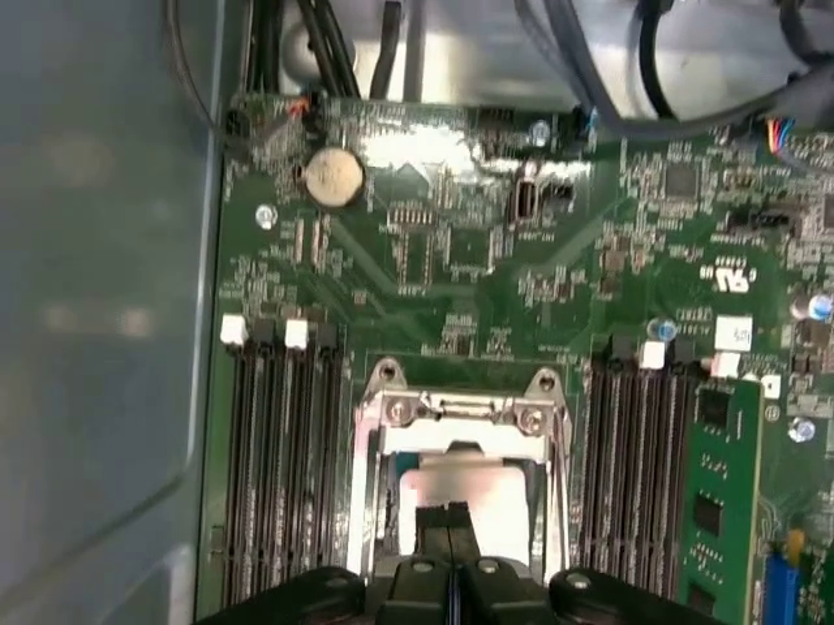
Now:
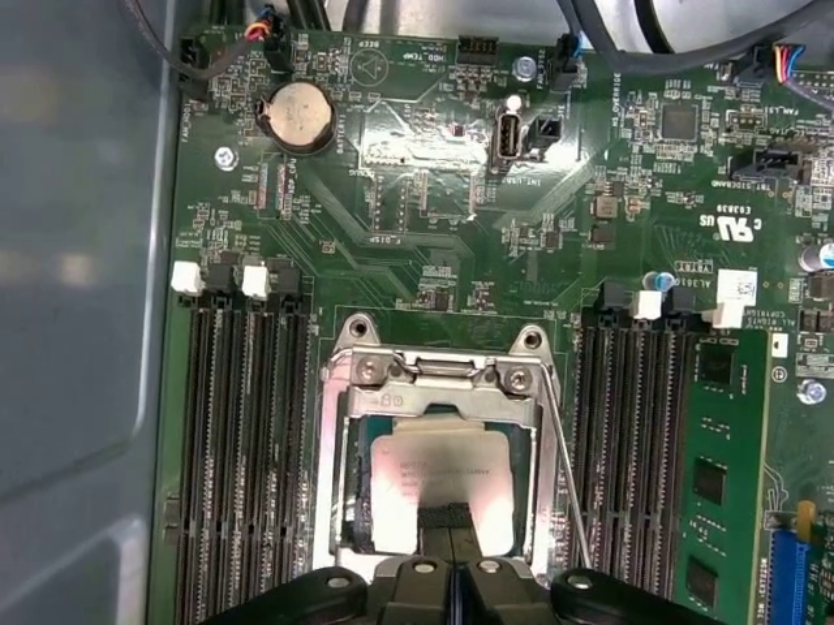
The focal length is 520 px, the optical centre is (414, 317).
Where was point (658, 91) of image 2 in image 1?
[662, 153]
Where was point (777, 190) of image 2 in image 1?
[770, 244]
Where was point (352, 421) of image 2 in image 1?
[382, 457]
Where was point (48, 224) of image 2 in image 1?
[124, 297]
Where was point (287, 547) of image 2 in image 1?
hidden
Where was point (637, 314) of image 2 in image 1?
[643, 362]
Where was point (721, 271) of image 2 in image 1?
[719, 319]
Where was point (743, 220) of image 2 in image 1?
[739, 272]
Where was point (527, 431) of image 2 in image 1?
[541, 466]
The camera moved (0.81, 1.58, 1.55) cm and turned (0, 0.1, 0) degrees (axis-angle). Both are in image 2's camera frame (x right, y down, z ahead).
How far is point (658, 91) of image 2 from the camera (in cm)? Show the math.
Match in image 1: (662, 153)
Lens distortion: small
Corrected for the turn = (662, 153) rotated by (0, -0.1, 0) degrees = (661, 153)
Parallax in y = 153 - 91 = 62 px
Pixels from centre = 153 - 317 = -164 px
Depth = (focal length * move down - pixels from centre * move ahead) / parallax = (520 * 1.58 - (-164) * 1.55) / 62 = (821.6 - (-254.2)) / 62 = 1075.8 / 62 = 17.4 cm
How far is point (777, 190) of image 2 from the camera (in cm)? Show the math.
Match in image 1: (770, 244)
Lens distortion: small
Corrected for the turn = (770, 244) rotated by (0, -0.1, 0) degrees = (769, 244)
Parallax in y = 244 - 190 = 54 px
Pixels from centre = 244 - 317 = -73 px
Depth = (focal length * move down - pixels from centre * move ahead) / parallax = (520 * 1.58 - (-73) * 1.55) / 54 = (821.6 - (-113.15)) / 54 = 934.75 / 54 = 17.3 cm
